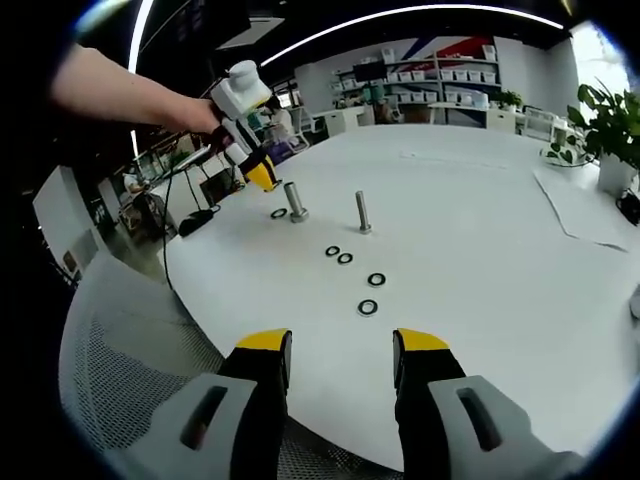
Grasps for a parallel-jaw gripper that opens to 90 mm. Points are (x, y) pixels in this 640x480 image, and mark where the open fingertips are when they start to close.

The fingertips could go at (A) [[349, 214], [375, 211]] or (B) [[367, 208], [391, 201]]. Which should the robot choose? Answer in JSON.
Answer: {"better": "A", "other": "finger_hits_object"}

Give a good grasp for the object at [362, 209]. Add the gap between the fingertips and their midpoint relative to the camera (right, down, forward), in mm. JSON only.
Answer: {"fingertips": [[349, 216], [375, 209]], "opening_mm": 36, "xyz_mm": [39, -35, 281]}

